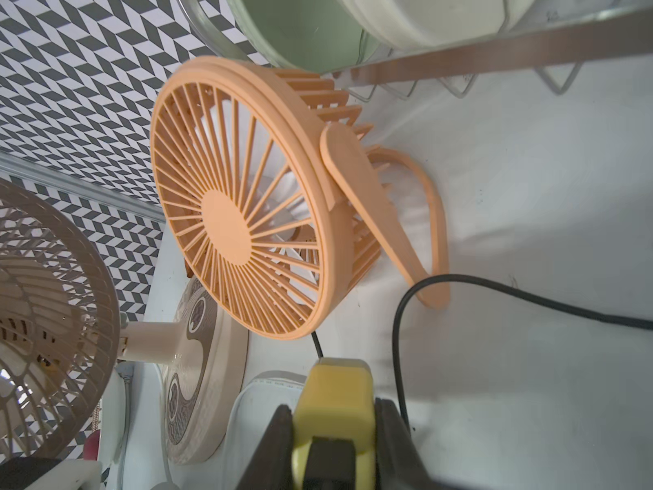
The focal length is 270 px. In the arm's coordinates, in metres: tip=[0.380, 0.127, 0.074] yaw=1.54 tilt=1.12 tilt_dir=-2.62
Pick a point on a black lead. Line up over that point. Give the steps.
Black lead: at (536, 301)
Where the gripper would land: (398, 401)
Error right in the picture ≈ 0.061 m
Error up in the picture ≈ 0.035 m
Picture right, in the arm's axes = (cos(yaw), sin(yaw)) = (cos(1.54), sin(1.54)) = (0.031, 1.000)
Picture up, in the arm's axes = (-sin(yaw), cos(yaw)) = (-1.000, 0.031)
Move = error right * picture right + error up * picture up = 0.061 * (0.031, 1.000) + 0.035 * (-1.000, 0.031) = (-0.033, 0.062) m
Target = tip + move = (0.380, 0.127) + (-0.033, 0.062) = (0.347, 0.189) m
Distance to move = sqrt((-0.033)^2 + 0.062^2) = 0.070 m
Already lined up (within 0.02 m)? 0.070 >= 0.02, so no
